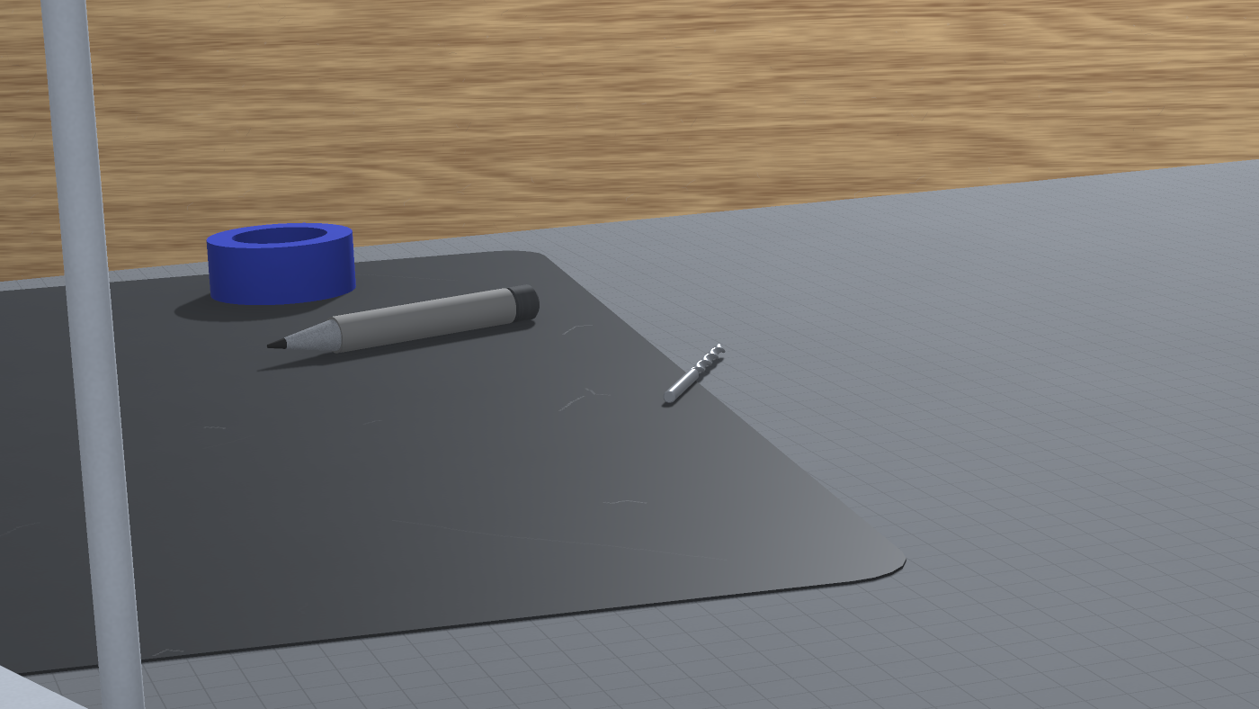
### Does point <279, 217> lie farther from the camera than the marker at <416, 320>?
Yes

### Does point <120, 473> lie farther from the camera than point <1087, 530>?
No

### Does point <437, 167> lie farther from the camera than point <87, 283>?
Yes

